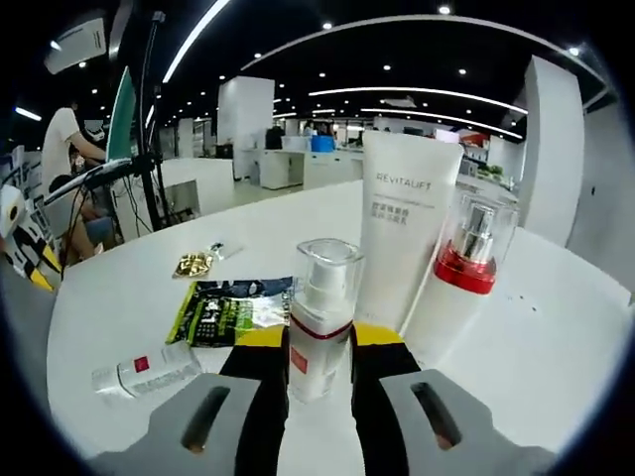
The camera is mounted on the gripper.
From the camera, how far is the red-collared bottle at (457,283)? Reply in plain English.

The depth is 3.5 inches.

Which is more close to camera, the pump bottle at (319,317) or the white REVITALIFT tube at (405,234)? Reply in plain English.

Should be the pump bottle.

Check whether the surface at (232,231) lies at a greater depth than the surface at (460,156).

yes

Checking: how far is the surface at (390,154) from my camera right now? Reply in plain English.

Its depth is about 4.2 inches.

